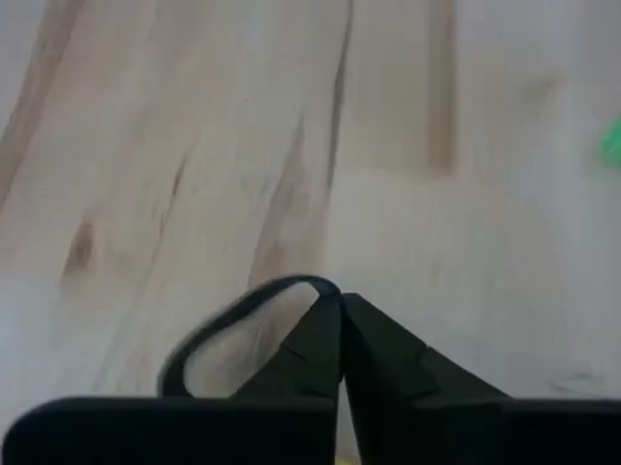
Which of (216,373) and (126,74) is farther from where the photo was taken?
(126,74)

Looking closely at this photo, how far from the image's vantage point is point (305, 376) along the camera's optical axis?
63 mm

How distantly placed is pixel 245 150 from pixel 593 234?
0.404 ft

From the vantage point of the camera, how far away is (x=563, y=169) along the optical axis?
0.149 m

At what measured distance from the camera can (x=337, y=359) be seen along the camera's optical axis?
7.1 centimetres

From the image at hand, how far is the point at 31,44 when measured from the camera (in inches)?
7.06

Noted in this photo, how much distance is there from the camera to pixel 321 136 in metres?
0.157

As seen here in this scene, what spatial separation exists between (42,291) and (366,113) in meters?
0.131

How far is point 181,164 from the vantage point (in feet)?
0.506

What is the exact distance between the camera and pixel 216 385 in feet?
0.411

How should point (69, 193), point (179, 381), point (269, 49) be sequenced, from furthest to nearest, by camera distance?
point (269, 49) > point (69, 193) > point (179, 381)

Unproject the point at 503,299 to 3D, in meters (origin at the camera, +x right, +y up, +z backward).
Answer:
(0.061, -0.021, -0.132)

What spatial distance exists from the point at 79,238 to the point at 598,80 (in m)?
0.202

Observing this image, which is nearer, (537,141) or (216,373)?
(216,373)

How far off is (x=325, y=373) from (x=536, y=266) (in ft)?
0.331

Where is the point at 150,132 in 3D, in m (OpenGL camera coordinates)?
(-0.062, 0.039, -0.160)

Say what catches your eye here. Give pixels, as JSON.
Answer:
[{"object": "thin black elastic ring", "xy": [224, 340]}]

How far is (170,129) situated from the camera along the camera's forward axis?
160 millimetres
